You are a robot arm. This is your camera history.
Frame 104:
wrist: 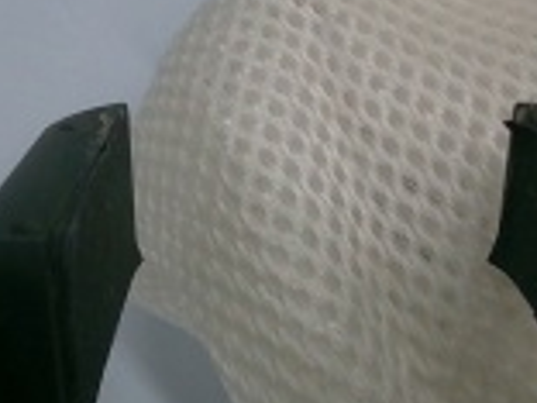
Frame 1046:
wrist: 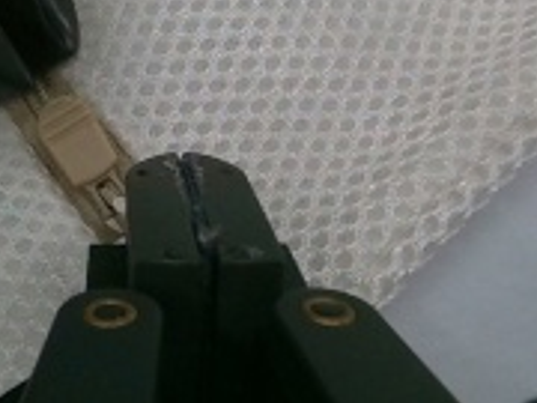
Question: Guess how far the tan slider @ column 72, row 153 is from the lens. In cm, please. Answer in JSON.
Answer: {"result_cm": 9.6}

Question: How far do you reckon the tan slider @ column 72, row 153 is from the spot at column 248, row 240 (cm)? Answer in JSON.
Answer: {"result_cm": 3.5}

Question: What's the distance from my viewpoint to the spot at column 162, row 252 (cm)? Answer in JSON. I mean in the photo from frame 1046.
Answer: {"result_cm": 7.4}

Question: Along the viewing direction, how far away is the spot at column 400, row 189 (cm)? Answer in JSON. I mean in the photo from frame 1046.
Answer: {"result_cm": 10.3}

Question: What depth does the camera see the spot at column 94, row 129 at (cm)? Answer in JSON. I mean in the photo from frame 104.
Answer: {"result_cm": 9.4}

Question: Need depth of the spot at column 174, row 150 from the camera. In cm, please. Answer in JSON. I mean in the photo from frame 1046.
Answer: {"result_cm": 10.5}

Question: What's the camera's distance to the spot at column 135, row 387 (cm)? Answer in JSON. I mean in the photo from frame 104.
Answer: {"result_cm": 17.5}

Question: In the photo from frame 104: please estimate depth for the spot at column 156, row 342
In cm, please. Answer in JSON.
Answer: {"result_cm": 17.9}

